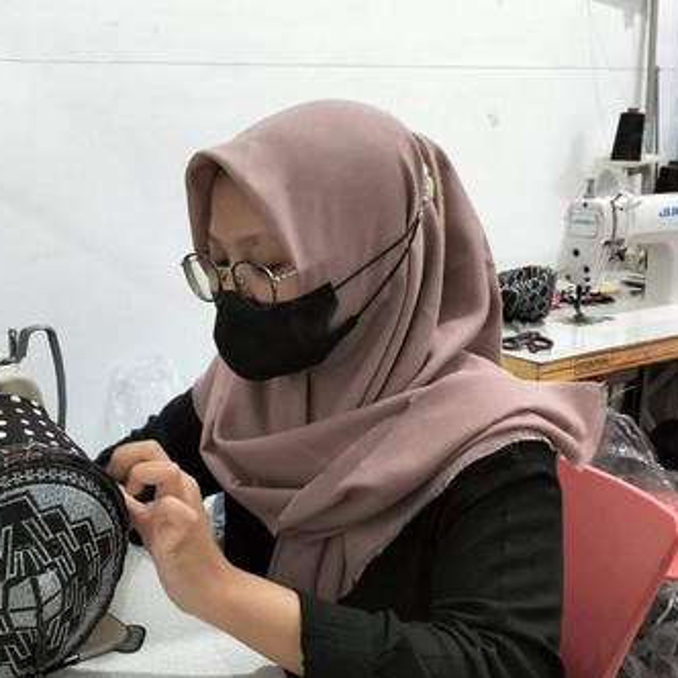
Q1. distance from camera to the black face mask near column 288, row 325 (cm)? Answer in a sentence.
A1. The depth of the black face mask near column 288, row 325 is 109.0 centimeters.

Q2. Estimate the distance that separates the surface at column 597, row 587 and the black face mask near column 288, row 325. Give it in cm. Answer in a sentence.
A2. A string stretched from the surface at column 597, row 587 to the black face mask near column 288, row 325 would measure 36.1 centimeters.

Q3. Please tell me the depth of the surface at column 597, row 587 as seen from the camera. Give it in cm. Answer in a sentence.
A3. The depth at the surface at column 597, row 587 is 121.7 centimeters.

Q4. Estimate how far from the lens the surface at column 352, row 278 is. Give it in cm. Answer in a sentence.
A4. The picture puts the surface at column 352, row 278 at a depth of 109.3 centimeters.

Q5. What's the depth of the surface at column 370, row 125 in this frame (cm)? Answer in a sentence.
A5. Along the camera's viewing axis, the surface at column 370, row 125 is 108.8 centimeters out.

